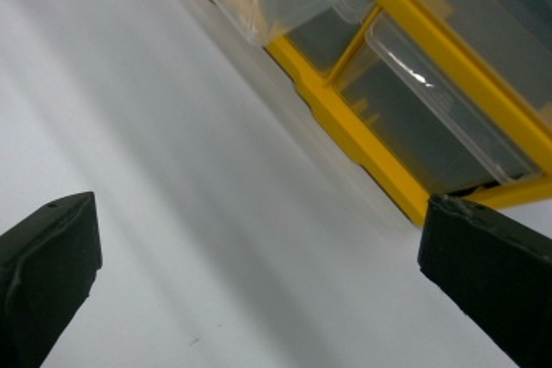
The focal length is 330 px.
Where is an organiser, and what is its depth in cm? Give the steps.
Pixel: (456, 152)
Edges: (357, 52), (488, 184)
Size in the image = sqrt((488 - 357)**2 + (184 - 52)**2) = 186 px
Physical size ~ 11.3 cm
Depth = focal length * physical size / size in the image = 330 * 11.3 / 186 = 20.0 cm
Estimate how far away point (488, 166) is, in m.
0.17
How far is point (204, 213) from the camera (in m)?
0.25
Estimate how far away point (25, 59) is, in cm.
26.8
